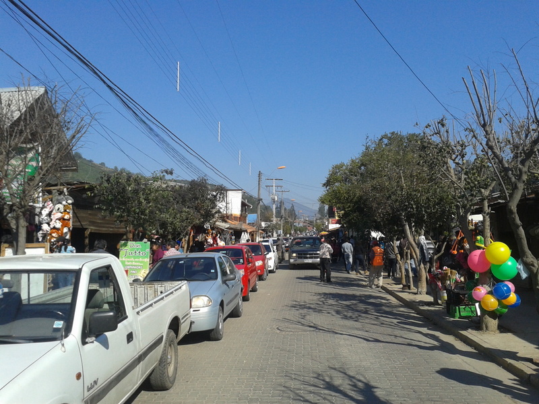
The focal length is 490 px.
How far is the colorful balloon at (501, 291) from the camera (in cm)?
794.1
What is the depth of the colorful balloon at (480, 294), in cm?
862.5
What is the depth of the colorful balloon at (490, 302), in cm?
817.2
